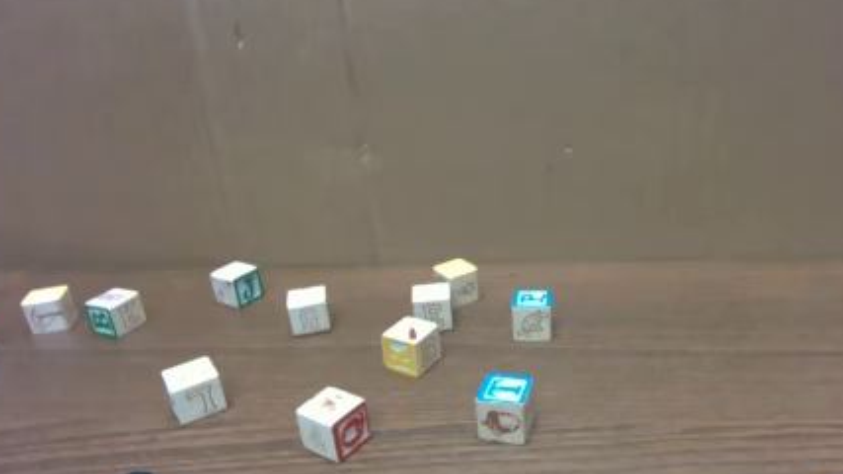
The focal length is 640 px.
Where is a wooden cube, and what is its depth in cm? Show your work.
Location: (332, 415)
Opposite edges: (308, 448), (360, 397)
Size in the image = √((360 - 308)² + (448 - 397)²) = 73 px
True size ≈ 4.5 cm
Depth = focal length · true size / size in the image = 640 · 4.5 / 73 = 39.5 cm
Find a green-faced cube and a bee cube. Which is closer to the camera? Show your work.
Green-faced cube: at (235, 279), depth ≈ 56.7 cm
Bee cube: at (502, 403), depth ≈ 38.3 cm
Comparison: 38.3 < 56.7
Closer: bee cube
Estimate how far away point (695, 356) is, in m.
0.47
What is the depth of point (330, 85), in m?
0.58
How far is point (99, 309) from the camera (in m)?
0.53
